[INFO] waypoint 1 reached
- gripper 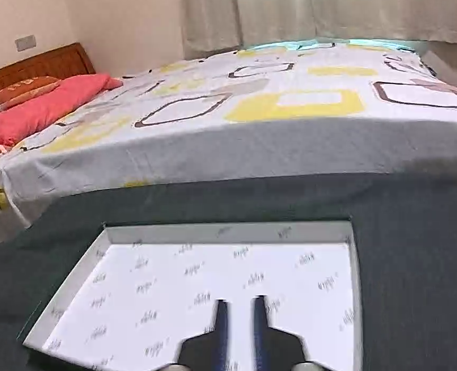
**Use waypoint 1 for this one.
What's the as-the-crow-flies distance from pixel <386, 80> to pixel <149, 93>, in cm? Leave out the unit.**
81.0

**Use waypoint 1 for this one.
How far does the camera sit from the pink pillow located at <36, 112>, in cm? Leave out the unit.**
122.9

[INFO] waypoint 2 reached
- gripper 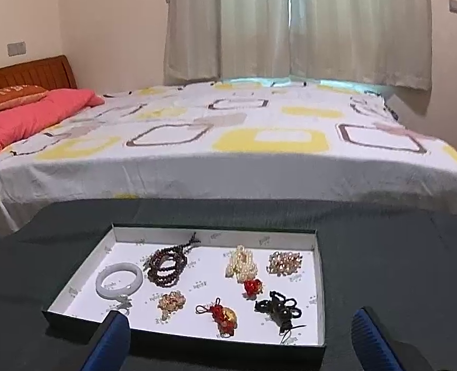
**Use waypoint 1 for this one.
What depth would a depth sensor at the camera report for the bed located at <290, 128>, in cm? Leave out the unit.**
52.8

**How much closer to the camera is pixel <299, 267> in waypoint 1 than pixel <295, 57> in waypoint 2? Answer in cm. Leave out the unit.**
150.9

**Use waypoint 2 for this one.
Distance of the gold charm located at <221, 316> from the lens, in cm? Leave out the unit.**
33.7

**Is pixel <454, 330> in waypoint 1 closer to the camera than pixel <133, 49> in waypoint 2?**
yes

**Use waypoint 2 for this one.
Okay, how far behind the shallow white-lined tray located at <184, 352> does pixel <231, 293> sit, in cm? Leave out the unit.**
9.2

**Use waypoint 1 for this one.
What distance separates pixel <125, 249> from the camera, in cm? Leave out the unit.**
41.8

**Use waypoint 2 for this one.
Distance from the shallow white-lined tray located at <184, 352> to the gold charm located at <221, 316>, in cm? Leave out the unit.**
6.1

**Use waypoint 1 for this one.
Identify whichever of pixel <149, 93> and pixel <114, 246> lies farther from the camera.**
pixel <149, 93>

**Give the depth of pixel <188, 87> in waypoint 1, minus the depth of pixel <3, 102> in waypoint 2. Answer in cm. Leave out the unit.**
-16.8

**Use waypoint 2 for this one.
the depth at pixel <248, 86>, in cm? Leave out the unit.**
179.3

